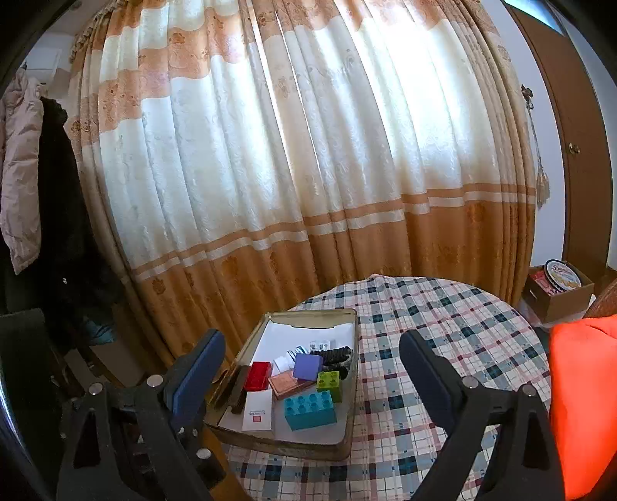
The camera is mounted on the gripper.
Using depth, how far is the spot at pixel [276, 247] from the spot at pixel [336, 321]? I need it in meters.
0.424
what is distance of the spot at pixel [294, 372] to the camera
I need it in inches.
13.0
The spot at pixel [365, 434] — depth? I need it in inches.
9.7
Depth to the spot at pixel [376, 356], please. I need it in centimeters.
38.1
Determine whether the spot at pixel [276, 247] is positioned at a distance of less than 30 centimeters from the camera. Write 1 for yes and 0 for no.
0
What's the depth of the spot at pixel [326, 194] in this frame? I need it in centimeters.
71.3
